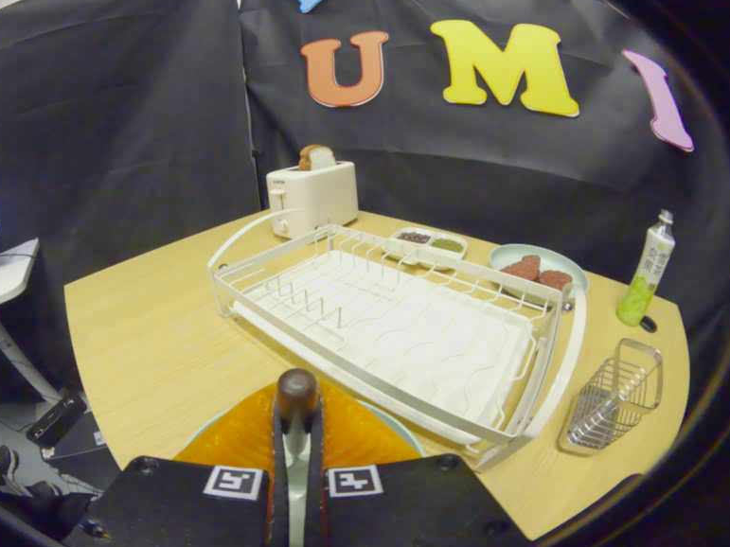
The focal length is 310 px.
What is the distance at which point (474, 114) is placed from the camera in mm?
653

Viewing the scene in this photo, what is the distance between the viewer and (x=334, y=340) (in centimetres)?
36.2

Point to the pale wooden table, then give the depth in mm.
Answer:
(138, 343), 330 mm

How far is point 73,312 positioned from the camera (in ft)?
1.21

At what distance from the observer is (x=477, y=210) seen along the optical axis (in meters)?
0.78

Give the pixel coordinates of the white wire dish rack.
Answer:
[384, 314]

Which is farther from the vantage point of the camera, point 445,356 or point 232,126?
point 232,126

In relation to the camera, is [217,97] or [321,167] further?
[217,97]

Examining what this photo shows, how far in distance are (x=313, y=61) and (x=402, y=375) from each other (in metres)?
1.07

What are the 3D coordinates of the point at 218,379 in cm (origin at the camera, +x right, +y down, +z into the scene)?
(-15.8, 14.0, 29.6)

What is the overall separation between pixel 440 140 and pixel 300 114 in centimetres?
51.9

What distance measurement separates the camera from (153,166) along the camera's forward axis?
0.72 m

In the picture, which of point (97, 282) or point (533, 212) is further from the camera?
point (533, 212)

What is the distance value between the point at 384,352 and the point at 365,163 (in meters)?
0.75

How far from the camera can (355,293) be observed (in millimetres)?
453

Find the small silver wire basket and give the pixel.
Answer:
[616,395]

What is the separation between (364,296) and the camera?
448 millimetres

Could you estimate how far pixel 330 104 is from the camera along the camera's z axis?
850 mm

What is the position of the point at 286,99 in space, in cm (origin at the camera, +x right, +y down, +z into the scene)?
(-24.3, -70.9, 88.9)

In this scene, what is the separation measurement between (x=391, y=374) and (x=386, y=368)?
11 mm
